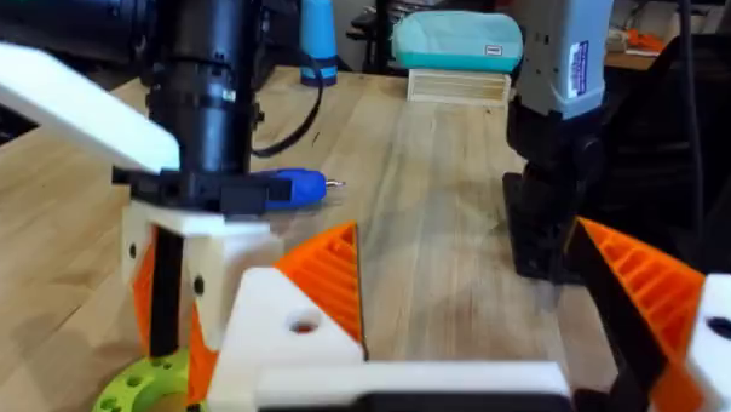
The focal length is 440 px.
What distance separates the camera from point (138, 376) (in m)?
0.30

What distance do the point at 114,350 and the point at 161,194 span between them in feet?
0.65

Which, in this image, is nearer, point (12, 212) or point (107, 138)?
point (107, 138)

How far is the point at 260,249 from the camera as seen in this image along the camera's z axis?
0.22 meters

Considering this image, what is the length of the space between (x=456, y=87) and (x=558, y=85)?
45.6cm

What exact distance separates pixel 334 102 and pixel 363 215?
14.26 inches

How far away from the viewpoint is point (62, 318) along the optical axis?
367 mm

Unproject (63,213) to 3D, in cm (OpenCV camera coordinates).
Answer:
(-33.7, 0.9, 49.0)

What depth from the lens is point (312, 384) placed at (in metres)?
0.10

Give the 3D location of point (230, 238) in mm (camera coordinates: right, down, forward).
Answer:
(-64, 15, 209)

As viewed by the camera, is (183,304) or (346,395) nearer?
(346,395)

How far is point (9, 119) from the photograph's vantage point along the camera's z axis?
89.49 inches

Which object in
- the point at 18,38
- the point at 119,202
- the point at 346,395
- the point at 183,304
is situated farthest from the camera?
the point at 119,202

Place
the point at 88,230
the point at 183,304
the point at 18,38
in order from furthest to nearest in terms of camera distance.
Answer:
1. the point at 88,230
2. the point at 183,304
3. the point at 18,38

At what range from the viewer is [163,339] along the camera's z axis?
0.28m

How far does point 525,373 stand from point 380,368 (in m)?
0.03

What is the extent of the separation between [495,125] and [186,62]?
0.60 metres

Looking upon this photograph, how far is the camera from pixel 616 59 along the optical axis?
5.174ft

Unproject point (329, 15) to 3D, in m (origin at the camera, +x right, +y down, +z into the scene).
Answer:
(-0.066, -0.354, 0.821)

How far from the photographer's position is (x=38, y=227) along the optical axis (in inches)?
18.48

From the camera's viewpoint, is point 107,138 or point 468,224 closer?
point 107,138

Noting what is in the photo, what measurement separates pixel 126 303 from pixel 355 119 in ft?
1.54

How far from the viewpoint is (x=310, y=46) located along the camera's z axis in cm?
83.6
